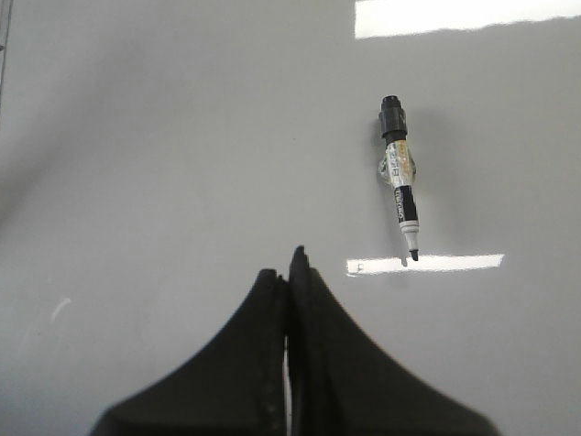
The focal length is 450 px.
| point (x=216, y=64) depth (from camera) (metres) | 0.411 |
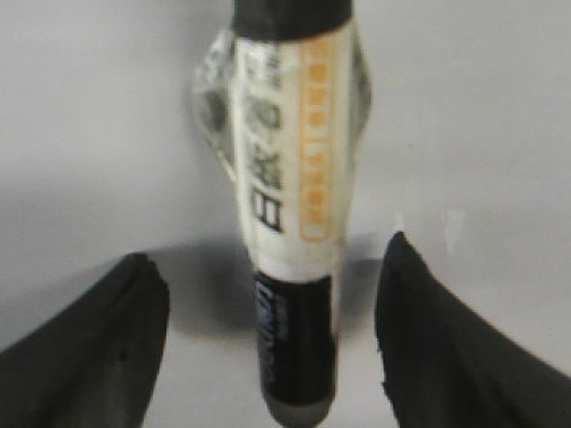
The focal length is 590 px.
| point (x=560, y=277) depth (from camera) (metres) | 0.141 |
